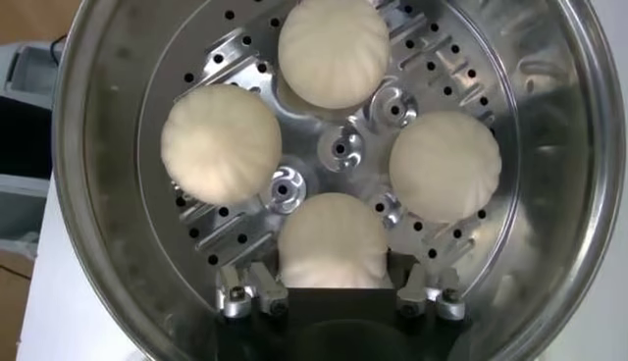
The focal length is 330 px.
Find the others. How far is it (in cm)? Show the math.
Pixel: (221, 144)
Edge pixels: (221, 84), (221, 205)
Apparent span = 205 - 84 = 121 px
Real span ≈ 7.7 cm
Depth = focal length × real span / apparent span = 330 × 7.7 / 121 = 21.0 cm
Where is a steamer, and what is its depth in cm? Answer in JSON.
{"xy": [108, 118], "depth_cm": 18.2}
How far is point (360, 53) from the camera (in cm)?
20.8
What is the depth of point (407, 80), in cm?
23.9
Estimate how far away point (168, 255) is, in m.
0.210
